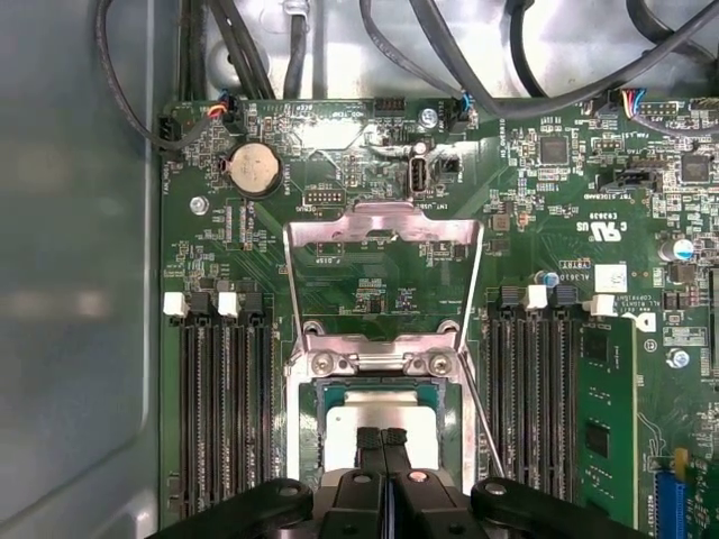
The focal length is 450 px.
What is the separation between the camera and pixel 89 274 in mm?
140

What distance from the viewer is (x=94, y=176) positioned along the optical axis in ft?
0.47

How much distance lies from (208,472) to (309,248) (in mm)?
99

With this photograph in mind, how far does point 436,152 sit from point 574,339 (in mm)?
93

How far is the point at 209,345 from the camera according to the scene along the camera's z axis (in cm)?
17.8

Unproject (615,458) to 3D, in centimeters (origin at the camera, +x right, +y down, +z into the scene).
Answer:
(9.0, 6.4, 15.4)

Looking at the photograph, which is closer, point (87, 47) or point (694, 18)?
point (87, 47)

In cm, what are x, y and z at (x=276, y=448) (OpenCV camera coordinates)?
(-3.2, 7.0, 17.9)

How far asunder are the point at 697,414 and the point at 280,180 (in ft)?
0.64

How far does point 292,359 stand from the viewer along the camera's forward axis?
0.584 feet

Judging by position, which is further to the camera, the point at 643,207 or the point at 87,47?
the point at 643,207

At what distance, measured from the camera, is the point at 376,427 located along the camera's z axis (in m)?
0.16

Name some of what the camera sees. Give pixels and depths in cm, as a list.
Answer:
- cpu [343,431]: 16.7 cm

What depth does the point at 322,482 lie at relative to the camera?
0.373ft

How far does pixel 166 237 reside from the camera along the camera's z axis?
0.18 m

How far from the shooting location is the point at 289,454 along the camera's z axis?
7.03 inches

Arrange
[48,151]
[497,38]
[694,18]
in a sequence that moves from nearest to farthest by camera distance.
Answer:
[48,151] → [694,18] → [497,38]

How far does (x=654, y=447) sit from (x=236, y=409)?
17.0 cm
